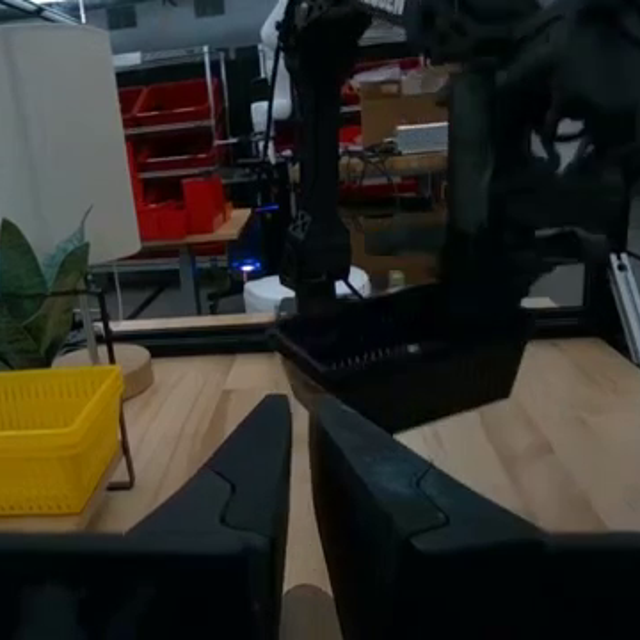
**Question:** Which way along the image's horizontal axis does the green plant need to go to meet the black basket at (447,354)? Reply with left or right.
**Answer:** right

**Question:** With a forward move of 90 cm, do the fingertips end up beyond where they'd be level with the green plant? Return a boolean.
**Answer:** True

